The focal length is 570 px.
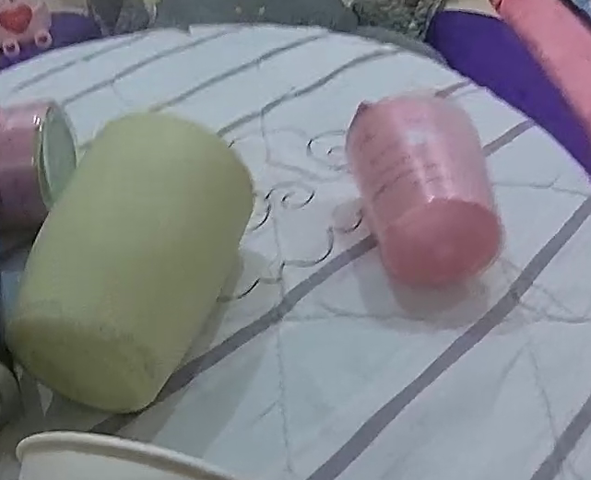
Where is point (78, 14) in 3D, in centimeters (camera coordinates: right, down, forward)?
(-36.8, -44.2, 96.2)

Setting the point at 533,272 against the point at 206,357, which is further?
the point at 533,272

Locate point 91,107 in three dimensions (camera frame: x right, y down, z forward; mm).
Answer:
(-136, -97, 376)

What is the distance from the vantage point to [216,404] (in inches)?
8.00

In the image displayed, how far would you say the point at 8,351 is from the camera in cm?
18.1

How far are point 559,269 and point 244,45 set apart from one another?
0.295 meters

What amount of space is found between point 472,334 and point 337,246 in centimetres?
7.5

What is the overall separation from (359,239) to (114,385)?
0.137 meters

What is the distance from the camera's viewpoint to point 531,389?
20.9 cm

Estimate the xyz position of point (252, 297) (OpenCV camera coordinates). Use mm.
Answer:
(-19, 25, 244)

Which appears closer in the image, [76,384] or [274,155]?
[76,384]

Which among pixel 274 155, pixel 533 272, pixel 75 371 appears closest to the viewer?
pixel 75 371

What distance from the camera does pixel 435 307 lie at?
23.8 cm

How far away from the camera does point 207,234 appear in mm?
206

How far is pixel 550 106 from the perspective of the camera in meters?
0.679

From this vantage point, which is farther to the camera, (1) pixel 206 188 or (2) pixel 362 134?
(2) pixel 362 134

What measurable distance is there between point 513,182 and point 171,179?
198 mm

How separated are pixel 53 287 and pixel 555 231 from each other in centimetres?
24.2

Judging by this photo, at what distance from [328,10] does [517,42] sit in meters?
0.304

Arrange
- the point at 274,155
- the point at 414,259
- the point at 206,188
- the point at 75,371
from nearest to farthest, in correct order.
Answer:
1. the point at 75,371
2. the point at 206,188
3. the point at 414,259
4. the point at 274,155

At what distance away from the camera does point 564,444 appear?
19.1 cm

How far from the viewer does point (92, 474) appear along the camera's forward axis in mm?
114

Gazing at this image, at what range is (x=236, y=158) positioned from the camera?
9.03 inches
